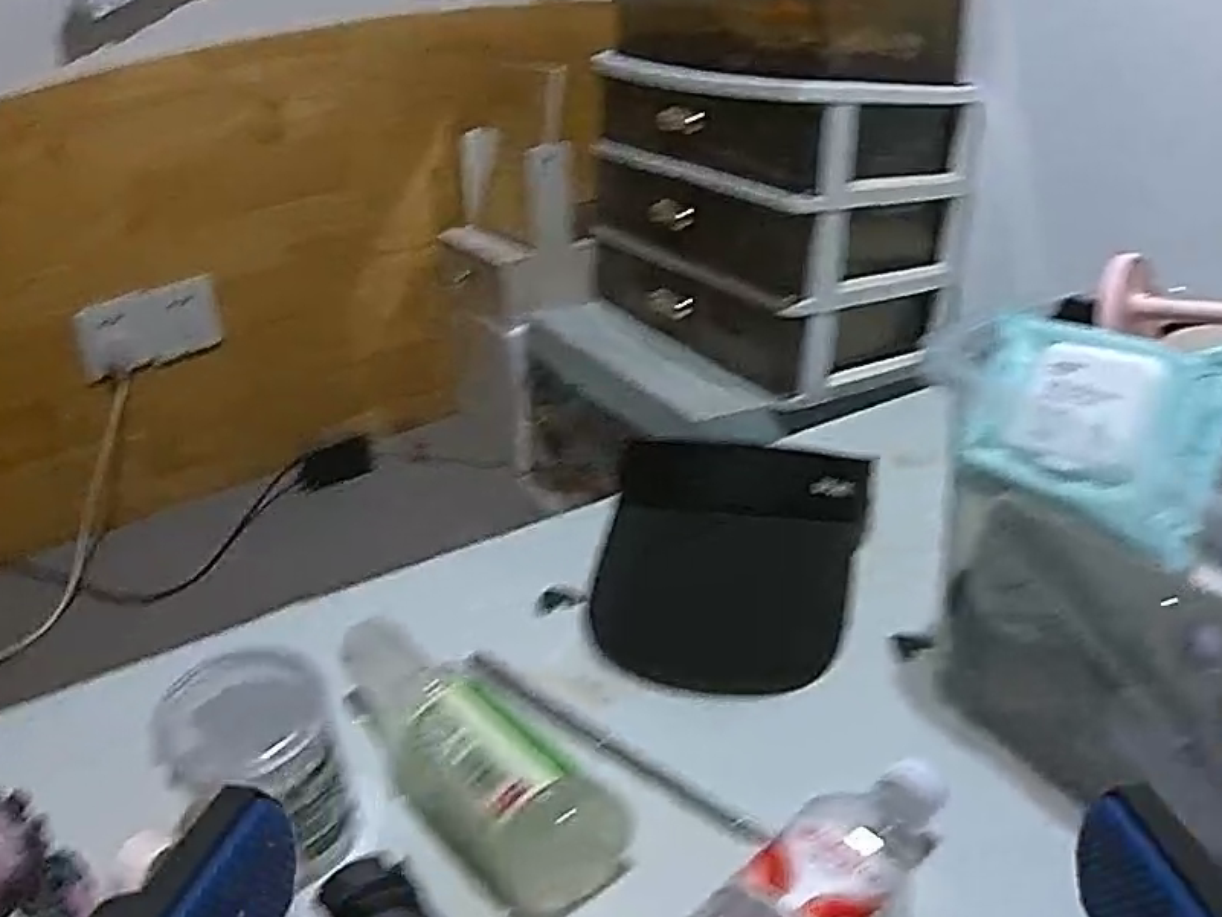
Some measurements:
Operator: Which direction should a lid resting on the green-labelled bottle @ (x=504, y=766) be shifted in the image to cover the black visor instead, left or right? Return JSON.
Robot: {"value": "right"}
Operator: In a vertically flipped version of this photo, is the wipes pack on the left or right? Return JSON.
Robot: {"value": "right"}
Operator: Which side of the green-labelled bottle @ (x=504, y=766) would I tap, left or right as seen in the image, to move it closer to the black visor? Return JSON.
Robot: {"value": "left"}
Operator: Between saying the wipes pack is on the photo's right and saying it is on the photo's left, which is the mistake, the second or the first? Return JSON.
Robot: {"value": "the second"}
